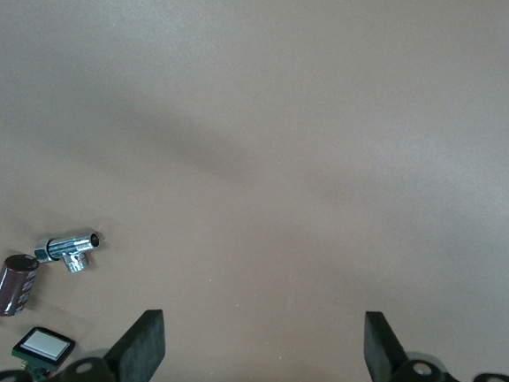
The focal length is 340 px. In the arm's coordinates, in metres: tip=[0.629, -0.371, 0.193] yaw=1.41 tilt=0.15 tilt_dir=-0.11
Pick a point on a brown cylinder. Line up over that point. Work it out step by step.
Brown cylinder: at (18, 285)
Where the gripper would land: (274, 215)
Error right in the image ≈ -0.270 m
Error up in the image ≈ -0.067 m
Image right, in the arm's axes = (cos(yaw), sin(yaw)) = (cos(1.41), sin(1.41)) = (0.160, 0.987)
Image up, in the arm's axes = (-sin(yaw), cos(yaw)) = (-0.987, 0.160)
Move = error right × image right + error up × image up = -0.270 × (0.160, 0.987) + (-0.067) × (-0.987, 0.160) = (0.023, -0.277) m
New position = tip + move = (0.629, -0.371) + (0.023, -0.277) = (0.652, -0.648) m
Distance to move = √(0.023² + (-0.277)²) = 0.278 m
Lined up before moving (within 0.02 m)? 0.278 ≥ 0.02, so no
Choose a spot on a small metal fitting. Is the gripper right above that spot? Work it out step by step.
Small metal fitting: at (72, 247)
Where the gripper would land: (274, 215)
Error right in the image ≈ -0.208 m
Error up in the image ≈ -0.026 m
Image right, in the arm's axes = (cos(yaw), sin(yaw)) = (cos(1.41), sin(1.41)) = (0.160, 0.987)
Image up, in the arm's axes = (-sin(yaw), cos(yaw)) = (-0.987, 0.160)
Move = error right × image right + error up × image up = -0.208 × (0.160, 0.987) + (-0.026) × (-0.987, 0.160) = (-0.008, -0.209) m
New position = tip + move = (0.629, -0.371) + (-0.008, -0.209) = (0.621, -0.580) m
Distance to move = √((-0.008)² + (-0.209)²) = 0.209 m
Lined up (within 0.02 m)? 0.209 ≥ 0.02, so no
